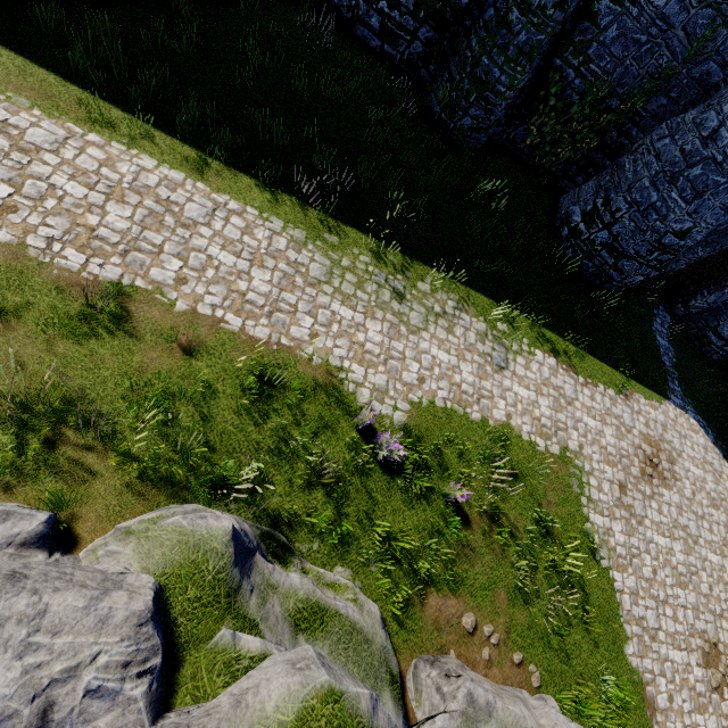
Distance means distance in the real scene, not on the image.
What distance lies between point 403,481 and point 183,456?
4.24 meters

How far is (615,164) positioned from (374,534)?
1526 centimetres

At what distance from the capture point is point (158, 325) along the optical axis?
21.3 ft

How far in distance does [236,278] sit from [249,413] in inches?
113

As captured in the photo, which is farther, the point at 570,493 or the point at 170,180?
the point at 570,493

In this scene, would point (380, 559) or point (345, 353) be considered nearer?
point (380, 559)

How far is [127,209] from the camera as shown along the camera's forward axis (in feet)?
22.8

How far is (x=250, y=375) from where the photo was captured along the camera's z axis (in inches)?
265

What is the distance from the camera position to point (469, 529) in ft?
26.1

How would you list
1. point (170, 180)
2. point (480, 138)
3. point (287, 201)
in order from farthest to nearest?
1. point (480, 138)
2. point (287, 201)
3. point (170, 180)

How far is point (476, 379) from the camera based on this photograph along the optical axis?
31.3ft

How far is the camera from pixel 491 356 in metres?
10.2

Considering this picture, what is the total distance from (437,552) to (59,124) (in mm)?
11197

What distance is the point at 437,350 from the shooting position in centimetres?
929

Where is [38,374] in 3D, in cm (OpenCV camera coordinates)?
(-479, 16, 536)

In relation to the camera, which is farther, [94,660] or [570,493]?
[570,493]

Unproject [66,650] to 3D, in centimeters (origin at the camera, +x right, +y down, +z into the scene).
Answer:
(-237, 227, 289)

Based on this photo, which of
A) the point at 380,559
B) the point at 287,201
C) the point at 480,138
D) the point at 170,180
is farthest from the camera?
the point at 480,138

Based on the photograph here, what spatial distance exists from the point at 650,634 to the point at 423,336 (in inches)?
379

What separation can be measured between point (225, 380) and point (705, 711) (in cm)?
1450

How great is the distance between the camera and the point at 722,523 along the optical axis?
1250 centimetres

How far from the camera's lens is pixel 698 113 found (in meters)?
11.1

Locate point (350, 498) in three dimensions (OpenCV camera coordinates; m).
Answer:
(-0.25, 2.60, 7.01)
